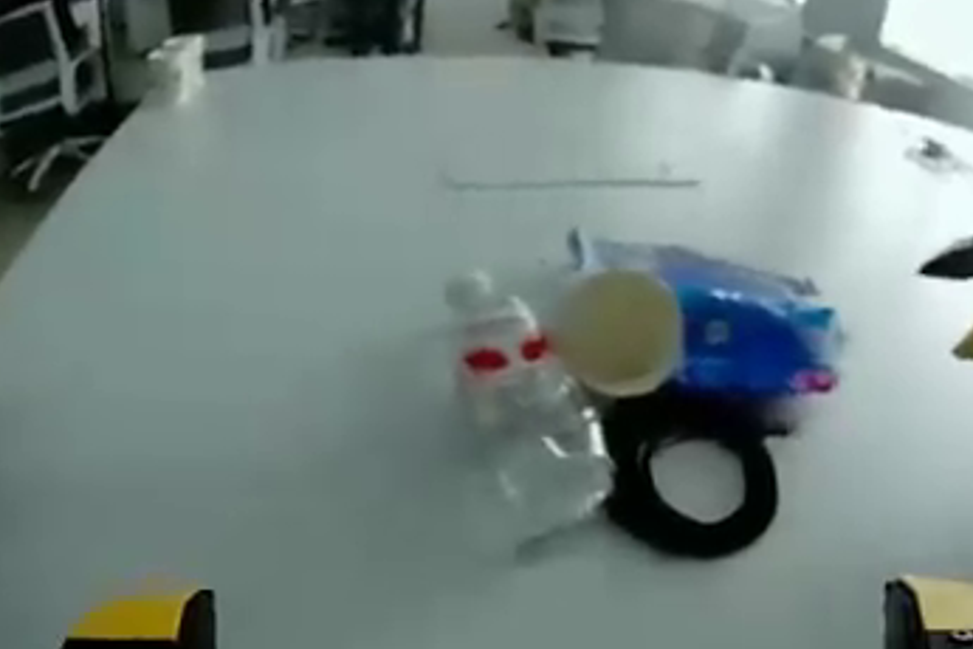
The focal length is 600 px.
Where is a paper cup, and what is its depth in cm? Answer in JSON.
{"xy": [616, 331], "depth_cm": 31.8}
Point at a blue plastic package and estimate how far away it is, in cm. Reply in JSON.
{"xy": [760, 331], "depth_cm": 38.4}
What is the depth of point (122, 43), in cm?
268.1
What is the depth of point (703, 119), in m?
0.903
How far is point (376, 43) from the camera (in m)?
2.649
